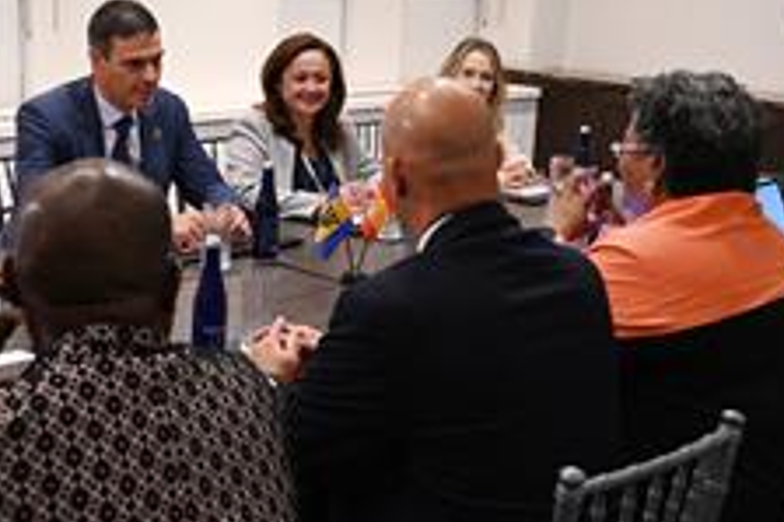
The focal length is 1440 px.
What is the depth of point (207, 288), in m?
2.48
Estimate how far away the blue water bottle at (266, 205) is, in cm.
332.6
